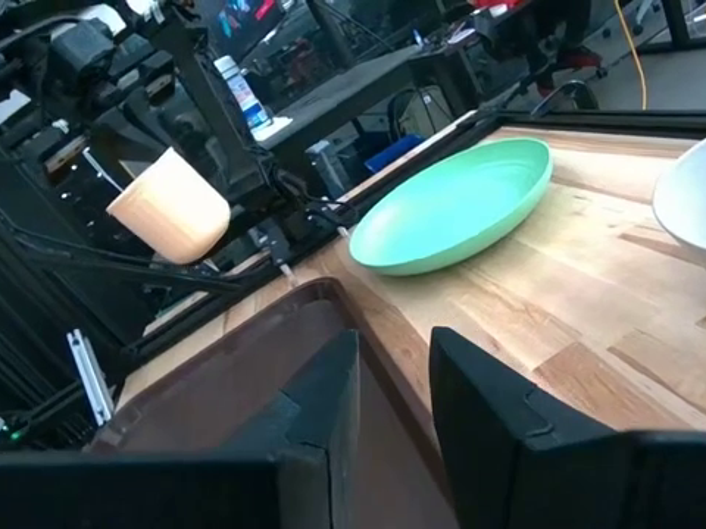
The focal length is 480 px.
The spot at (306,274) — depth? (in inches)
That's 28 in.
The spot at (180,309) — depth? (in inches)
That's 34 in.
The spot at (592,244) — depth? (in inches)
That's 16 in.
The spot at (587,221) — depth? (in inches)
That's 17 in.
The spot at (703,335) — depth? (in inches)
That's 11 in.
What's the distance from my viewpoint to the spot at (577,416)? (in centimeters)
6 cm, roughly.
